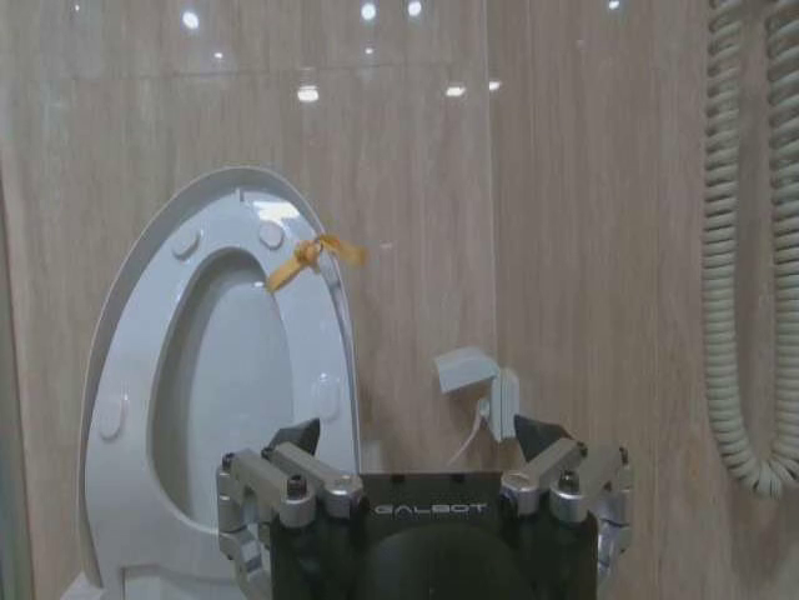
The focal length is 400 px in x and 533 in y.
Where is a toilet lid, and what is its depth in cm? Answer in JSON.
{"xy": [206, 361], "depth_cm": 62.9}
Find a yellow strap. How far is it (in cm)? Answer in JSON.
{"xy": [306, 250], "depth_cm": 59.8}
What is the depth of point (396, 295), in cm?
92.2
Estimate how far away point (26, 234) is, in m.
0.86
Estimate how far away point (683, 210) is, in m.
0.34
